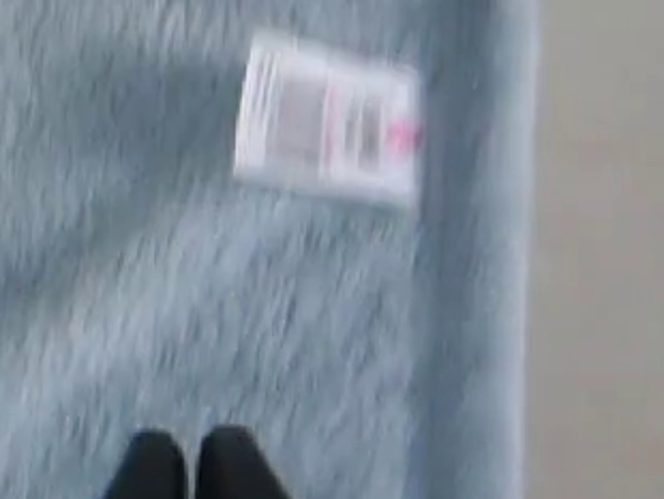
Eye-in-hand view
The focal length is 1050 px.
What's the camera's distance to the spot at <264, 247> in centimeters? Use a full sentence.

The distance between the camera and the spot at <264, 247> comes out to 23.0 cm.

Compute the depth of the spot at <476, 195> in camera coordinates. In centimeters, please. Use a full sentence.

In camera coordinates, the spot at <476, 195> has a depth of 23.3 cm.

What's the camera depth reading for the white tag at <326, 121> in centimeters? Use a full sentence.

The distance between the camera and the white tag at <326, 121> comes out to 23.2 cm.

